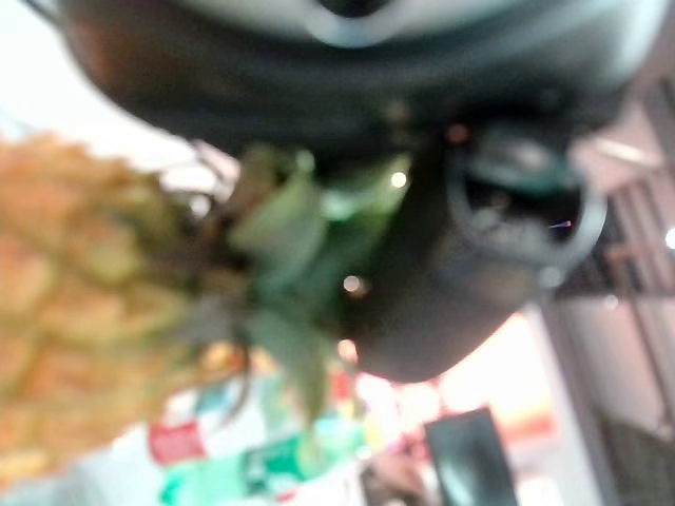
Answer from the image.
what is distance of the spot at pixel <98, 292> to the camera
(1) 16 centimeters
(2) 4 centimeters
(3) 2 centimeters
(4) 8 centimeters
(4) 8 centimeters

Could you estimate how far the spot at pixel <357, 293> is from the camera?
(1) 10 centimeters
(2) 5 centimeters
(1) 10 centimeters

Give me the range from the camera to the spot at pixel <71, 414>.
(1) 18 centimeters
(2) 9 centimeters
(2) 9 centimeters

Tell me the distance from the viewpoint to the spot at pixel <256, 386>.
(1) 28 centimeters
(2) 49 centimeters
(1) 28 centimeters

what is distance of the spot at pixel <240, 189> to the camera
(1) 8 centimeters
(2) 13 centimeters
(1) 8 centimeters

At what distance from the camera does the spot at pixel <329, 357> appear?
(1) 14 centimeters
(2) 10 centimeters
(2) 10 centimeters

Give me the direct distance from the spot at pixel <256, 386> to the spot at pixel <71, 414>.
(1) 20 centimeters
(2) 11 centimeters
(1) 20 centimeters

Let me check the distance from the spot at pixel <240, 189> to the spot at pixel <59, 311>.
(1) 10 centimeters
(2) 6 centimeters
(2) 6 centimeters

